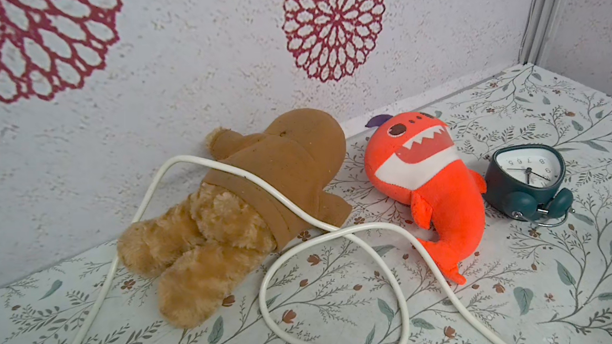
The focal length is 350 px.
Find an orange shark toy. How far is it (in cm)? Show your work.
Position in the image: (439, 189)
Endpoints: (384, 122), (478, 244)
Size in pixels = √((478 − 384)² + (244 − 122)²) = 154 px
True size ≈ 18.0 cm
Distance = focal length × true size / size in pixels = 350 × 18.0 / 154 = 40.9 cm
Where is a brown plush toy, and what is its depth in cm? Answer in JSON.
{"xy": [254, 205], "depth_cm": 36.4}
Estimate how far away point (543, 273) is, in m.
0.387
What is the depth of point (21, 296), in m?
0.415
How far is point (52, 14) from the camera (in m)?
0.330
